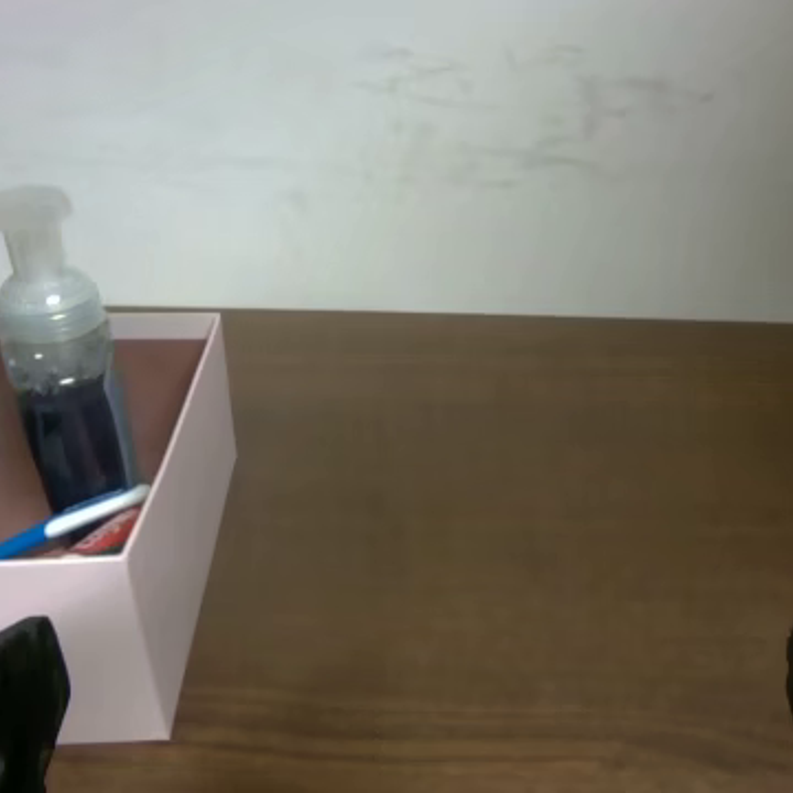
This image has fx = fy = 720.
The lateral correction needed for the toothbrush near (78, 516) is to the left.
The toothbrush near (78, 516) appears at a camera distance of 329 mm.
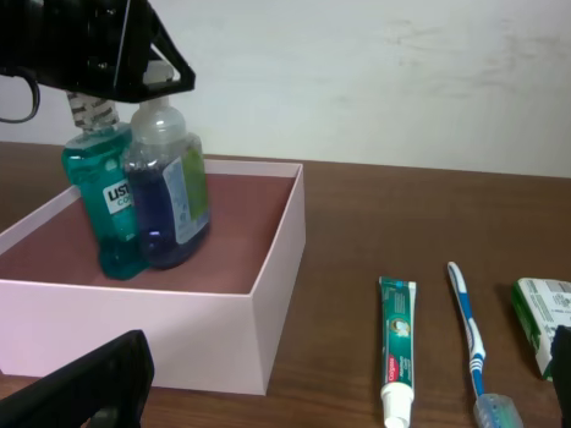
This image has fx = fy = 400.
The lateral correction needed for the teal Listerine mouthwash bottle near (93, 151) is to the left.
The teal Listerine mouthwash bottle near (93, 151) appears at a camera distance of 314 mm.
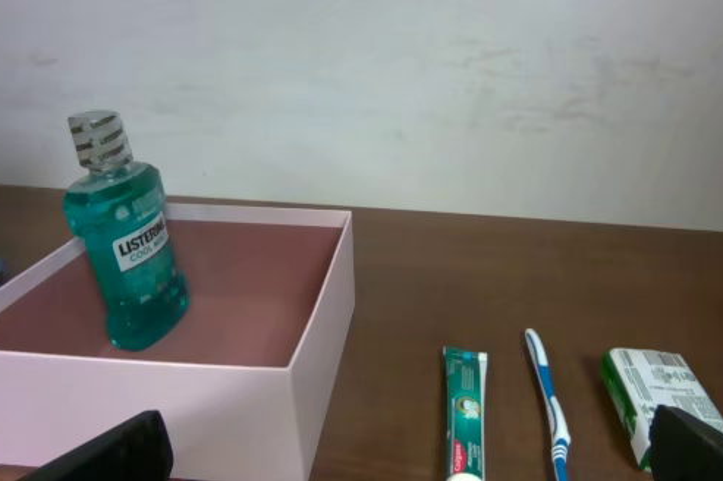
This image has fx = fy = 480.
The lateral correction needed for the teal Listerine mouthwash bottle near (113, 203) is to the left.
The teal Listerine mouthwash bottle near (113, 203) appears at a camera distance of 319 mm.
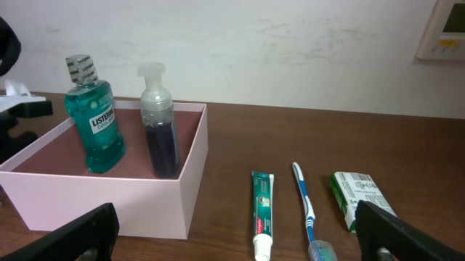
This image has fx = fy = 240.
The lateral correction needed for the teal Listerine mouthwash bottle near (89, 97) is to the left.
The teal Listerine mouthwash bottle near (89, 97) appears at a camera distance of 320 mm.
